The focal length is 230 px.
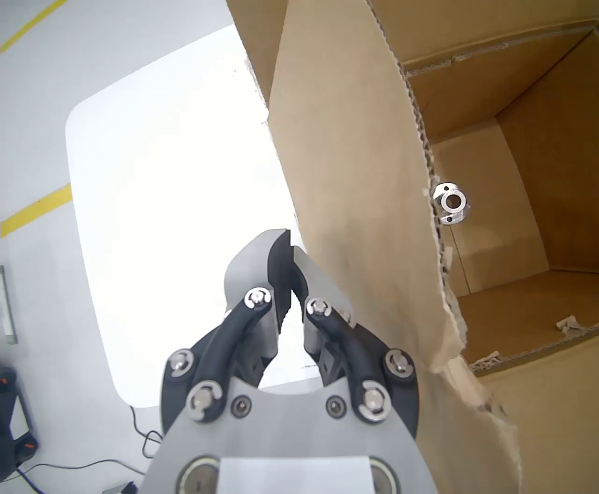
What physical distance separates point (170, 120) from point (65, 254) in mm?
1343

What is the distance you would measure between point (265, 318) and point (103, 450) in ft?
5.718

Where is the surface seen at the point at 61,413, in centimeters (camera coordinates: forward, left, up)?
(111.6, 129.6, -92.5)

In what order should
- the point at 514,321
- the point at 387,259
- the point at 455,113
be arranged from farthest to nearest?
the point at 455,113
the point at 514,321
the point at 387,259

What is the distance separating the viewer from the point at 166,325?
371 millimetres

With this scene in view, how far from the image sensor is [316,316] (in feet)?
0.271

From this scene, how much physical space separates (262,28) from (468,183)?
0.313 meters

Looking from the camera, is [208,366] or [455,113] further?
[455,113]

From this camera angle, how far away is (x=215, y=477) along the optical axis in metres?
0.049

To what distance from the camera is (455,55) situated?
0.161 metres

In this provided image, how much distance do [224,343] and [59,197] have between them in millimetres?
1758

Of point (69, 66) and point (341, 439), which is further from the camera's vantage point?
point (69, 66)

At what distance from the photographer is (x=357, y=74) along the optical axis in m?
0.076

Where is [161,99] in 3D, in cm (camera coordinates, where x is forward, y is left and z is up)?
(38.2, 23.0, 26.6)

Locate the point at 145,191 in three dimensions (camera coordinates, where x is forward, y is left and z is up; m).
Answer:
(0.382, 0.254, 0.101)

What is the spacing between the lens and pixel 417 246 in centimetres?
7.2

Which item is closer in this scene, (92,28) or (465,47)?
(465,47)

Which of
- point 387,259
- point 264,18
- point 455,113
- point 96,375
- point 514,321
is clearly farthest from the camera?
point 96,375

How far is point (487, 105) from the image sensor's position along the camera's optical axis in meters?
0.252

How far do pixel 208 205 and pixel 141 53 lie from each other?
1404mm

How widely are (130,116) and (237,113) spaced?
211mm

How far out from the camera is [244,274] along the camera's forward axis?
0.093 m

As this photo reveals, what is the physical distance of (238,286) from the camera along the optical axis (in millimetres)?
91
